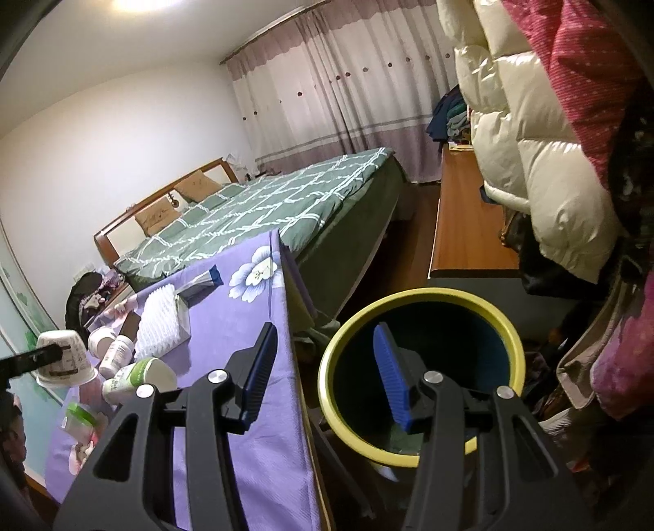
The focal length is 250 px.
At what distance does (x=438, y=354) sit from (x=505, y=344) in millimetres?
137

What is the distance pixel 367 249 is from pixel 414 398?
1259 millimetres

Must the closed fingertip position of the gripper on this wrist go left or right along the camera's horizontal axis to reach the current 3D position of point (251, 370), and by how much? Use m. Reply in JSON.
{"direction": "left", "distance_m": 0.027}

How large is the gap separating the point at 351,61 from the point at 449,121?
1.440m

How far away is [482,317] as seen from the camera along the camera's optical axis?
268 millimetres

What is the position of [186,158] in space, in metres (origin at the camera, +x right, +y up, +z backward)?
(-1.650, 1.300, -2.481)

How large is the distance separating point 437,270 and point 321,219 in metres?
0.612

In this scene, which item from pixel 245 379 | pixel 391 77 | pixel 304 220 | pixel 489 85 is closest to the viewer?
pixel 245 379

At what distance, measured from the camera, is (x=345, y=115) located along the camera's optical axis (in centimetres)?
256.6

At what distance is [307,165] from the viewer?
3.133 m

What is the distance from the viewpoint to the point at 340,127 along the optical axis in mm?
2685

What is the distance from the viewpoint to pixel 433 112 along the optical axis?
2089 mm

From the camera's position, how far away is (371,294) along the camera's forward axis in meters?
1.449

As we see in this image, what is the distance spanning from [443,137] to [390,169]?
0.583m

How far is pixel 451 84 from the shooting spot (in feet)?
6.228

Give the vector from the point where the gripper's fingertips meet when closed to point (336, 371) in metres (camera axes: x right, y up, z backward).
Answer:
(0.013, -0.089, -0.155)

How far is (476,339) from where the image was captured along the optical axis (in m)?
0.282

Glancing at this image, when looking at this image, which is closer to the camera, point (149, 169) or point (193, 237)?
point (193, 237)

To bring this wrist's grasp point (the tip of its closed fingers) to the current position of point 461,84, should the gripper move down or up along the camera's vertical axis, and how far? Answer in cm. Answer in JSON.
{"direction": "up", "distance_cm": 29.0}

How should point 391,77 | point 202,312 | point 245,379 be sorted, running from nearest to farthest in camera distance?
point 245,379 < point 202,312 < point 391,77

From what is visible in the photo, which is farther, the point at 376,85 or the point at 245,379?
the point at 376,85

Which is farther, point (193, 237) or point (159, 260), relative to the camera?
point (193, 237)

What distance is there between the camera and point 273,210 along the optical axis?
1395mm

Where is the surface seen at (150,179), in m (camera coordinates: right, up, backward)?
(-1.889, 0.956, -2.124)

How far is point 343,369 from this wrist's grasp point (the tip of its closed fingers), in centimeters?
19.6

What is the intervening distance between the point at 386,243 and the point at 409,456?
178.0 cm

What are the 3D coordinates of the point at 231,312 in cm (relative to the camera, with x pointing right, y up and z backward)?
(-13.8, -6.7, -35.1)
